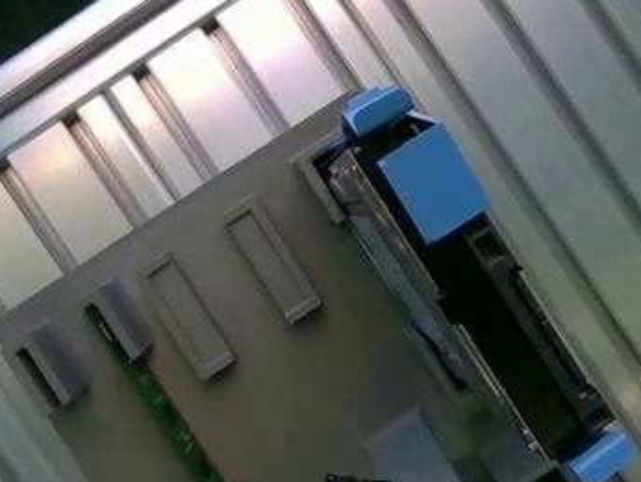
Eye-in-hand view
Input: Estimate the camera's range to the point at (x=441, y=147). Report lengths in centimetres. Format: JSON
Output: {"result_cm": 16.8}
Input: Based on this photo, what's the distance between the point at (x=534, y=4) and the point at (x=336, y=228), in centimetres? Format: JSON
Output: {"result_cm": 14.4}
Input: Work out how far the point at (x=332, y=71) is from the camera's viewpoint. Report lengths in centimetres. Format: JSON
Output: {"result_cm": 34.5}
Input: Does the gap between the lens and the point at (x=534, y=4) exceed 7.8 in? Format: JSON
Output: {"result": true}
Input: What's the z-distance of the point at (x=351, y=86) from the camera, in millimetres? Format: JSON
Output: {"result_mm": 346}
